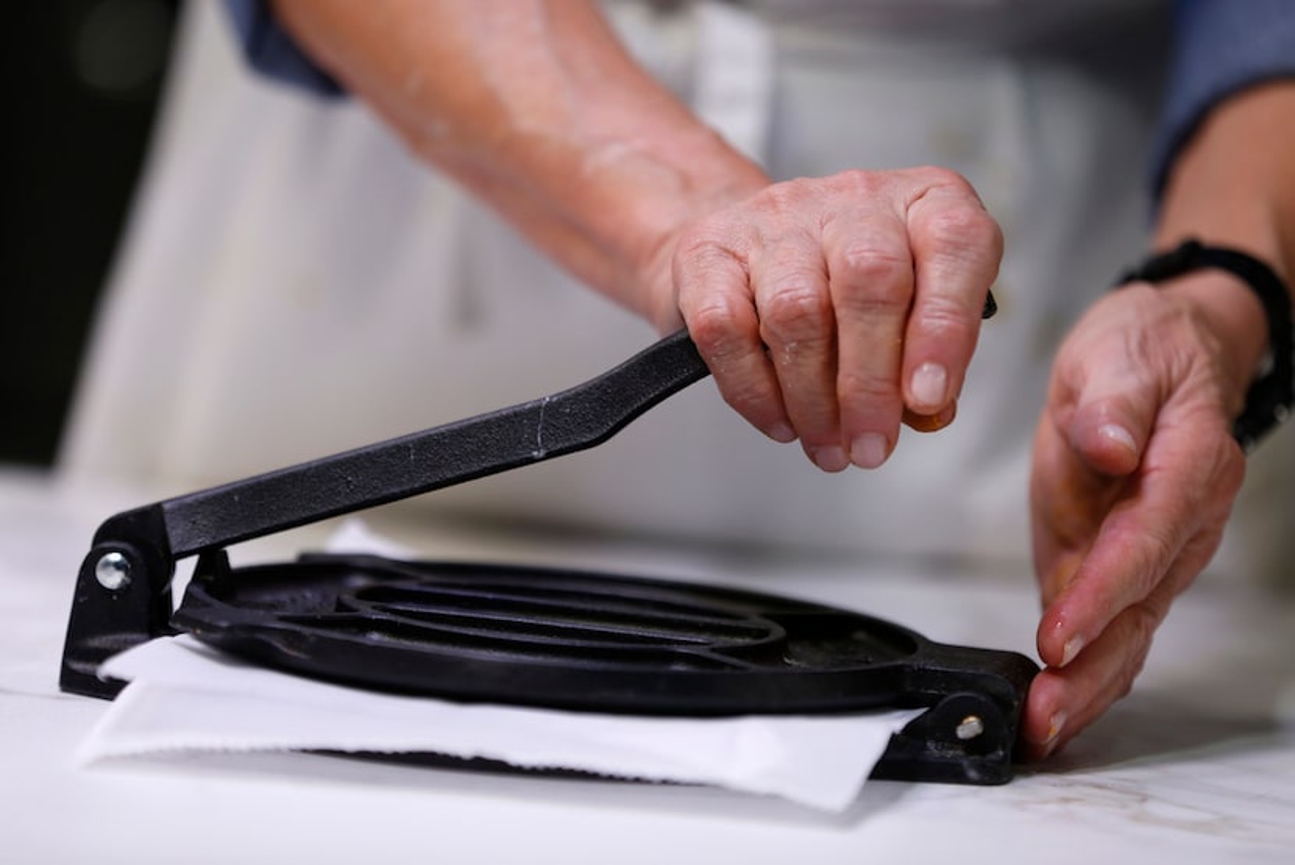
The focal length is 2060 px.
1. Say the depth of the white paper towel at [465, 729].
0.530 m
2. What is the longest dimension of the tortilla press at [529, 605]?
0.263 m
